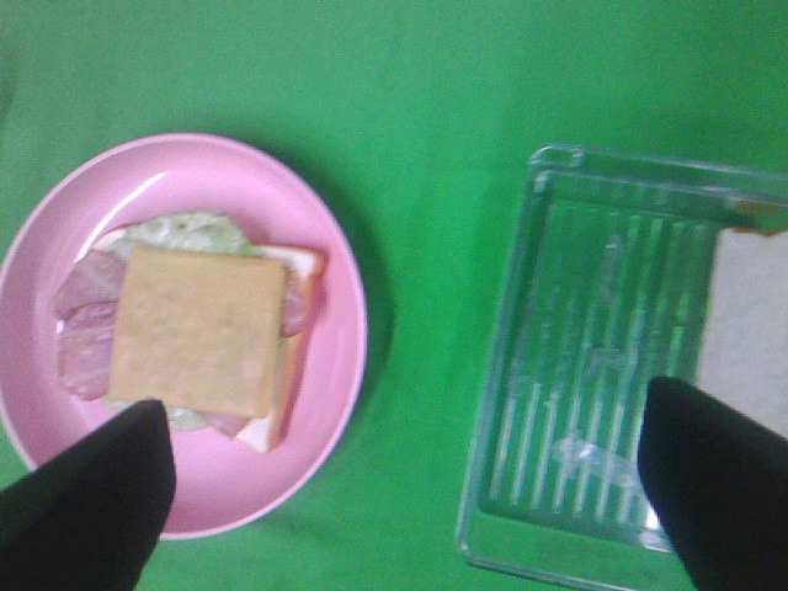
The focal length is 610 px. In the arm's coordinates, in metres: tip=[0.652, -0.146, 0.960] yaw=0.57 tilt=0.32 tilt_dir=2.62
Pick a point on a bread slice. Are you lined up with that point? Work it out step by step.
Bread slice: pixel (743, 363)
Where the gripper would land: (445, 297)
Offset right in the image ≈ 0.141 m
Offset up in the image ≈ -0.024 m
Image right, in the arm's axes = (cos(yaw), sin(yaw)) = (cos(0.57), sin(0.57)) = (0.842, 0.540)
Image up, in the arm's axes = (-sin(yaw), cos(yaw)) = (-0.540, 0.842)
Move = offset right × image right + offset up × image up = 0.141 × (0.842, 0.540) + (-0.024) × (-0.540, 0.842) = (0.132, 0.056) m
Target = tip + move = (0.652, -0.146) + (0.132, 0.056) = (0.784, -0.090) m
Length of the move = √(0.132² + 0.056²) = 0.143 m
Lined up (within 0.02 m)? 0.143 ≥ 0.02, so no
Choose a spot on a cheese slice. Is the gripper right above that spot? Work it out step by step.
Cheese slice: pixel (198, 325)
Where the gripper would land: (445, 297)
Offset right in the image ≈ -0.127 m
Offset up in the image ≈ -0.013 m
Image right, in the arm's axes = (cos(yaw), sin(yaw)) = (cos(0.57), sin(0.57)) = (0.842, 0.540)
Image up, in the arm's axes = (-sin(yaw), cos(yaw)) = (-0.540, 0.842)
Move = offset right × image right + offset up × image up = -0.127 × (0.842, 0.540) + (-0.013) × (-0.540, 0.842) = (-0.100, -0.080) m
Target = tip + move = (0.652, -0.146) + (-0.100, -0.080) = (0.552, -0.226) m
Length of the move = √((-0.100)² + (-0.080)²) = 0.128 m
Lined up (within 0.02 m)? 0.128 ≥ 0.02, so no
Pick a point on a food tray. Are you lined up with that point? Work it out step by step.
Food tray: pixel (603, 307)
Where the gripper would land: (445, 297)
Offset right in the image ≈ 0.085 m
Offset up in the image ≈ -0.003 m
Image right, in the arm's axes = (cos(yaw), sin(yaw)) = (cos(0.57), sin(0.57)) = (0.842, 0.540)
Image up, in the arm's axes = (-sin(yaw), cos(yaw)) = (-0.540, 0.842)
Move = offset right × image right + offset up × image up = 0.085 × (0.842, 0.540) + (-0.003) × (-0.540, 0.842) = (0.073, 0.043) m
Target = tip + move = (0.652, -0.146) + (0.073, 0.043) = (0.725, -0.103) m
Length of the move = √(0.073² + 0.043²) = 0.085 m
Lined up (within 0.02 m)? 0.085 ≥ 0.02, so no
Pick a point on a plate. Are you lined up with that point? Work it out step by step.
Plate: pixel (149, 177)
Where the gripper would land: (445, 297)
Offset right in the image ≈ -0.167 m
Offset up in the image ≈ 0.066 m
Image right, in the arm's axes = (cos(yaw), sin(yaw)) = (cos(0.57), sin(0.57)) = (0.842, 0.540)
Image up, in the arm's axes = (-sin(yaw), cos(yaw)) = (-0.540, 0.842)
Move = offset right × image right + offset up × image up = -0.167 × (0.842, 0.540) + 0.066 × (-0.540, 0.842) = (-0.176, -0.035) m
Target = tip + move = (0.652, -0.146) + (-0.176, -0.035) = (0.476, -0.181) m
Length of the move = √((-0.176)² + (-0.035)²) = 0.179 m
Lined up (within 0.02 m)? 0.179 ≥ 0.02, so no
